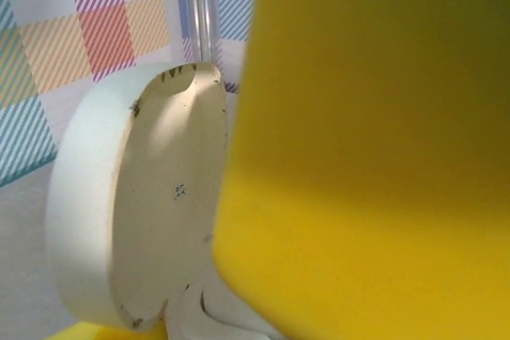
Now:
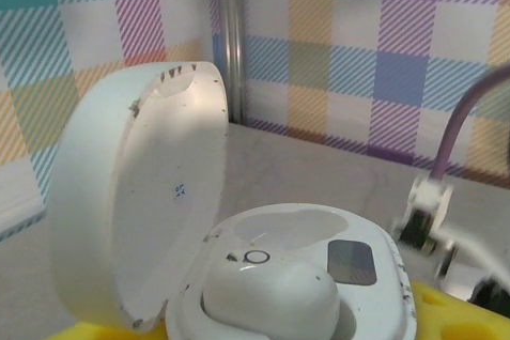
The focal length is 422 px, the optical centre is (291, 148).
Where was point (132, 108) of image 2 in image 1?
on the gripper
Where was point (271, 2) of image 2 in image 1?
out of view
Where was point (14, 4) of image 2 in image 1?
out of view
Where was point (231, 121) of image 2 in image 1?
hidden
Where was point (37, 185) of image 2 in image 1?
out of view
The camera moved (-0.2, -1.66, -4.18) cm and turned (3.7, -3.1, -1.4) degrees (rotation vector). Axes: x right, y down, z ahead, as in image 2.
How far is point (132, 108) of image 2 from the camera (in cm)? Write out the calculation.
In image 1: it moves with the camera, so can't triangulate
Estimated depth ≈ 5.1 cm
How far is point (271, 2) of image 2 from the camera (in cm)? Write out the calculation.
In image 1: out of view, so can't triangulate
Estimated depth ≈ 79.0 cm
